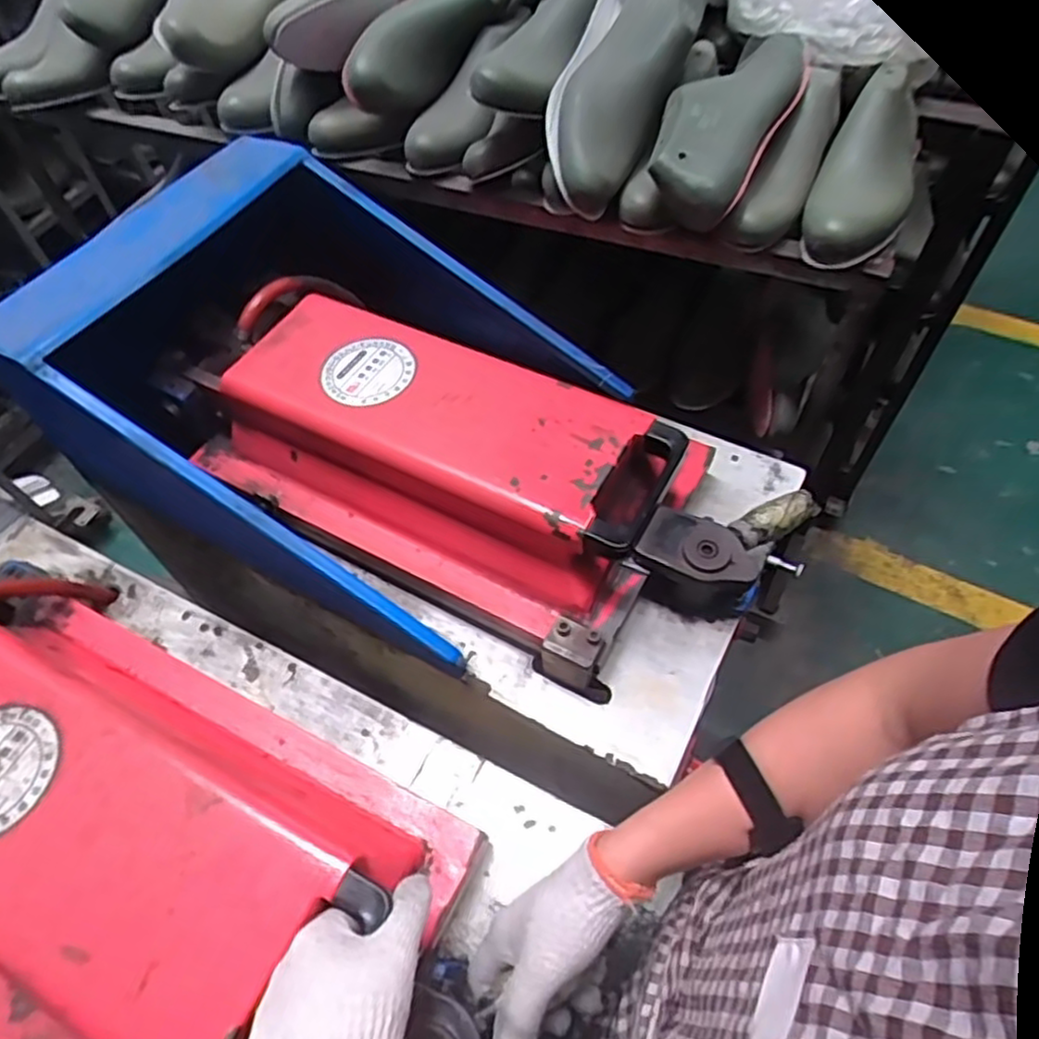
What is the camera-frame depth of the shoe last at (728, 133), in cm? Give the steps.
Opposite edges: (791, 35), (677, 225)
Real span parallel to the image plane ~ 22.1 cm
Span in pixels = sqrt((791 - 677)**2 + (225 - 35)**2) = 222 px
Focal length ~ 710 px
Depth = focal length * real span / span in pixels = 710 * 22.1 / 222 = 70.7 cm
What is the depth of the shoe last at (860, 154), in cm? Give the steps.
Opposite edges: (908, 67), (817, 269)
Real span parallel to the image plane ~ 22.4 cm
Span in pixels = sqrt((908 - 817)**2 + (269 - 67)**2) = 222 px
Depth = focal length * real span / span in pixels = 710 * 22.4 / 222 = 71.6 cm
